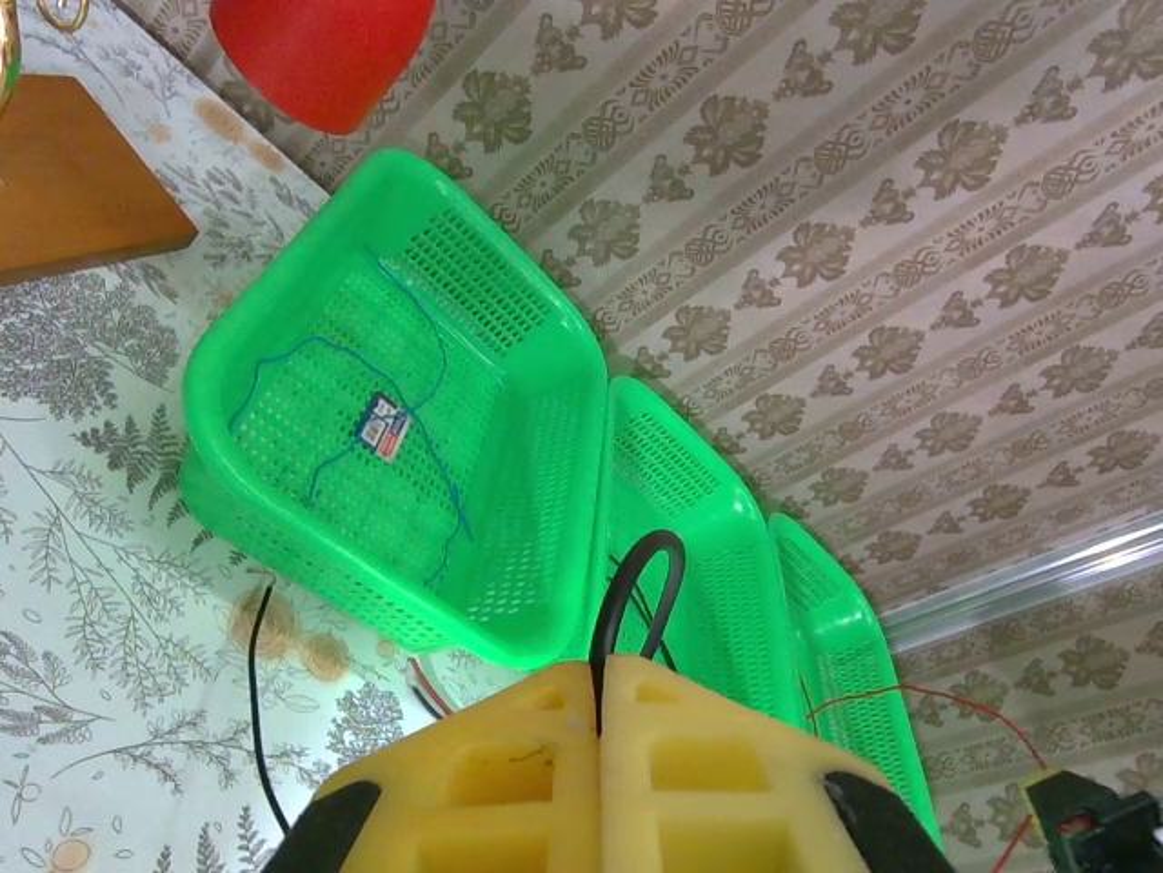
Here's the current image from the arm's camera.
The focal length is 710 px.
Operator: Which way sideways should the small tag move so that it sits halfway across the photo horizontally? Answer in JSON.
Robot: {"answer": "right"}
Operator: Does the green basket at column 402, row 299 measure less than 10 cm in width? Answer in JSON.
Robot: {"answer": false}
Operator: In which horizontal direction must the green basket at column 402, row 299 be translated to be centred in the frame? Answer in JSON.
Robot: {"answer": "right"}
